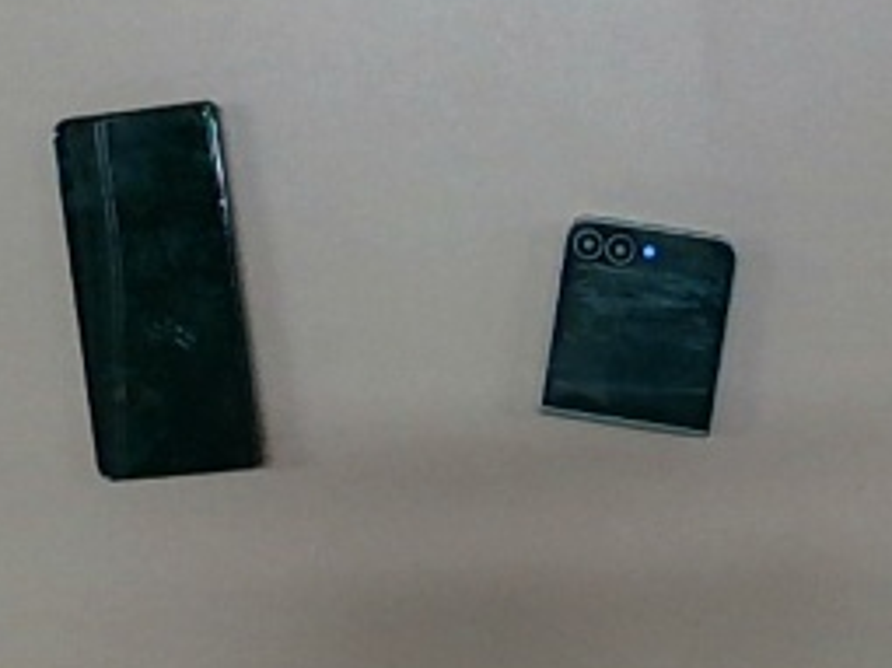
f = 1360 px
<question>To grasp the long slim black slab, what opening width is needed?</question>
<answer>7.1 centimeters</answer>
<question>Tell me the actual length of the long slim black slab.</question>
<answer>15.5 centimeters</answer>
